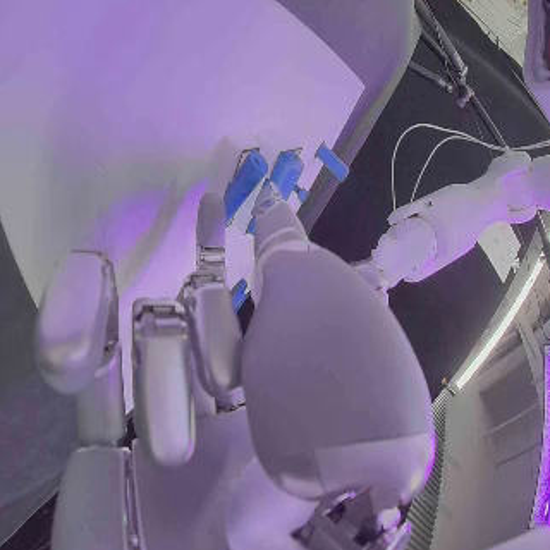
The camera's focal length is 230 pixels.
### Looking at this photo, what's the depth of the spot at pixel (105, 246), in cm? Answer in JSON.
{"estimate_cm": 9}

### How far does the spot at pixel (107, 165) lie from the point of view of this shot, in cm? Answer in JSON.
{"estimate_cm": 7}

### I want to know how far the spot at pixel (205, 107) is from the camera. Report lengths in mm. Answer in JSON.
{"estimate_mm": 92}

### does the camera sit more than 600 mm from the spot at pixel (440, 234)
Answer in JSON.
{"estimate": false}

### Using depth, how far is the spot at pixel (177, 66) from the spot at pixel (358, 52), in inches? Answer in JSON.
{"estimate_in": 9}

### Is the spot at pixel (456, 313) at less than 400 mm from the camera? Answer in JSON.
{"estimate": false}

